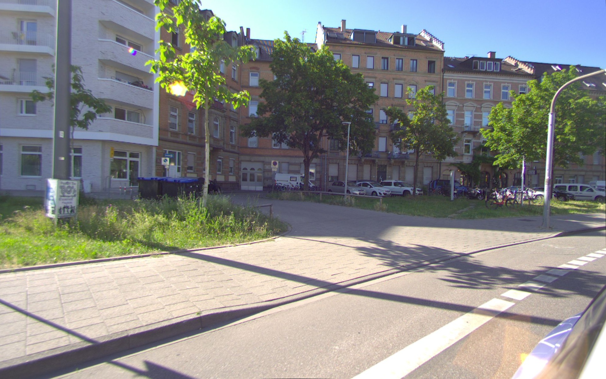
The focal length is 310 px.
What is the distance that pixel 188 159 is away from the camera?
1204 inches

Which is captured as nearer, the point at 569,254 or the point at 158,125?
the point at 569,254

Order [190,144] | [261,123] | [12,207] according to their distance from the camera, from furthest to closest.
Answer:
[190,144], [261,123], [12,207]

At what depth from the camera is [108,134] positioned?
76.0 ft

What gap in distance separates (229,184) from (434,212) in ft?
88.5

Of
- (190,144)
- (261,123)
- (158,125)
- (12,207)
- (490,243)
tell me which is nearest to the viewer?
(490,243)

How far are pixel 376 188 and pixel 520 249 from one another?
19758mm

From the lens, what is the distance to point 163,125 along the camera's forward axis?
27484 millimetres

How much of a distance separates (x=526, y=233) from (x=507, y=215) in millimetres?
5064

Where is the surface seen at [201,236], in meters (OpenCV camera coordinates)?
(-2.21, 1.10, 7.11)

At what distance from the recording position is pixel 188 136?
30.4m

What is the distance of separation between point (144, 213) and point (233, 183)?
30.1 meters

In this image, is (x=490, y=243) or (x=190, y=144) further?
(x=190, y=144)

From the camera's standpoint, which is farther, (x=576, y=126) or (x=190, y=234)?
(x=576, y=126)

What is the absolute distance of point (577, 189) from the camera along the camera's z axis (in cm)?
3083

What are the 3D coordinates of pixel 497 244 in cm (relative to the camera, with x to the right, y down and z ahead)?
(523, 149, 825)

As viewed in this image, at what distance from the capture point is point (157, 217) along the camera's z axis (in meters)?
8.01

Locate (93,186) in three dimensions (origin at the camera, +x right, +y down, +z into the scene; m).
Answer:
(-15.50, 0.03, 23.68)

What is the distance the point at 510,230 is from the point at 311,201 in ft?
35.7

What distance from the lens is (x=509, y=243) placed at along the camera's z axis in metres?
8.54

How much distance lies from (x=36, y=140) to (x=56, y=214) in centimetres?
2134

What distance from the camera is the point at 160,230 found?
295 inches

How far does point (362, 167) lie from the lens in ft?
133
